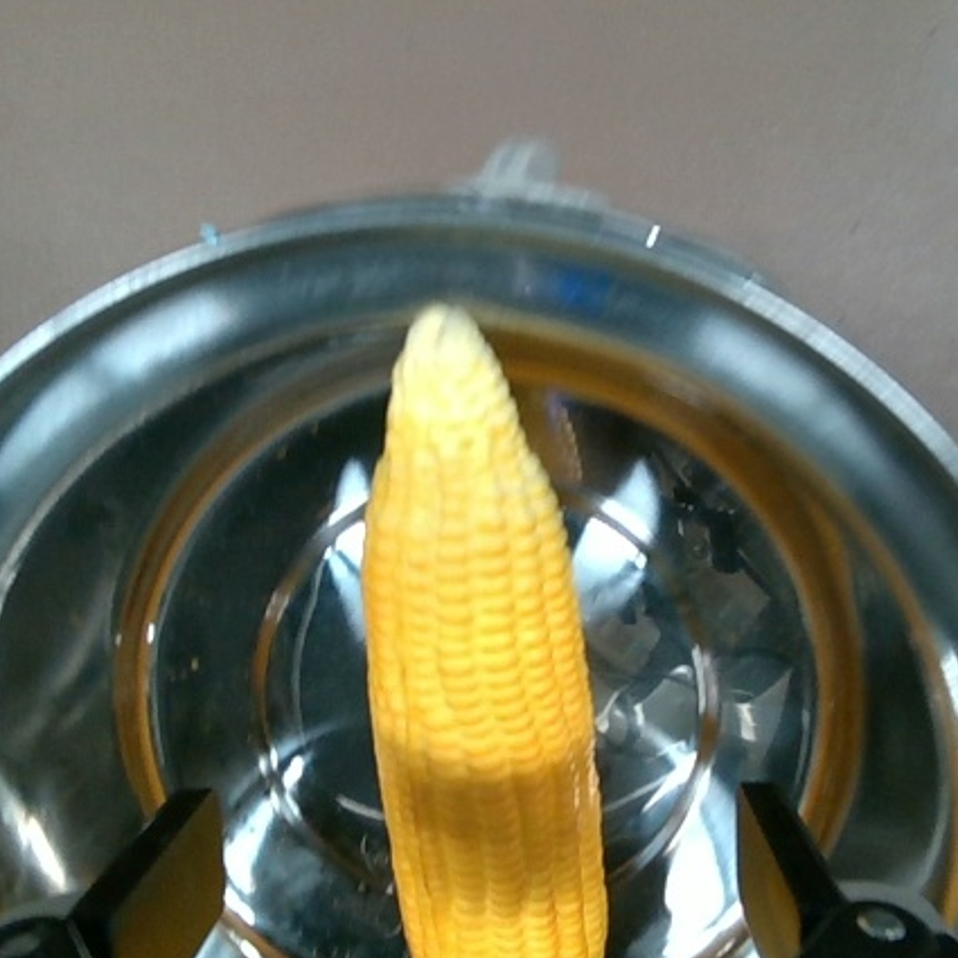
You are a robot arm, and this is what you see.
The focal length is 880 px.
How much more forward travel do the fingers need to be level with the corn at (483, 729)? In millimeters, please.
The forward offset of the corn at (483, 729) from the gripper's fingertips along the gripper's axis is 10 millimeters.
